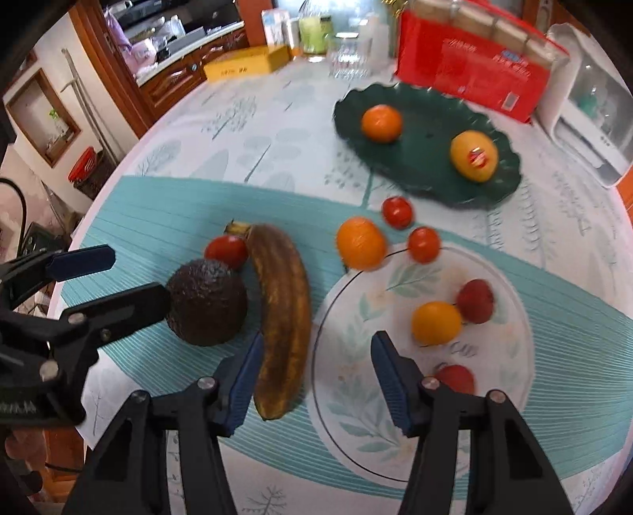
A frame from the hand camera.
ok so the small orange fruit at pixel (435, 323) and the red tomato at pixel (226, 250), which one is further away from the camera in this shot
The red tomato
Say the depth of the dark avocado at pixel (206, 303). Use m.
Approx. 0.136 meters
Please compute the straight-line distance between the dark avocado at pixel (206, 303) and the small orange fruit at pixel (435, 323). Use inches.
Approx. 5.8 inches
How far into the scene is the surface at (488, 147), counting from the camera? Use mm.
Approx. 173 millimeters
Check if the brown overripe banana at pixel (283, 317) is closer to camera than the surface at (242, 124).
Yes
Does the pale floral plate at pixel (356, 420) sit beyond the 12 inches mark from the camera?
No
